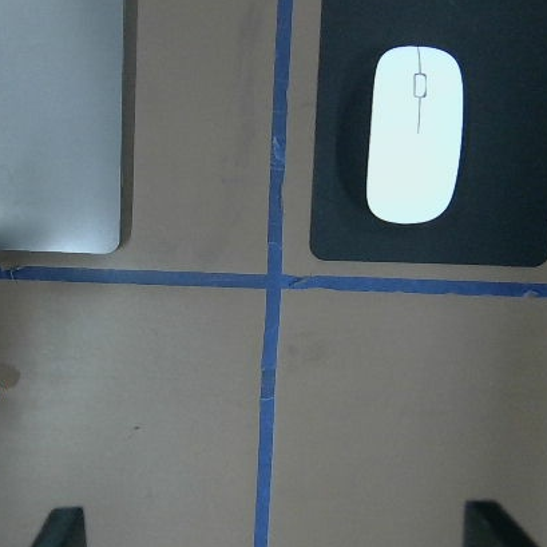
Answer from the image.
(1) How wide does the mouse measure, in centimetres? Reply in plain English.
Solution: The mouse is approximately 6cm in width.
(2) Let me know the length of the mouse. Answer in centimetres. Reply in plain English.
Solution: The overall length of the mouse works out to 11cm.
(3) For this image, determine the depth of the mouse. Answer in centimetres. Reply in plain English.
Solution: The camera sees the mouse at a depth of 39cm.
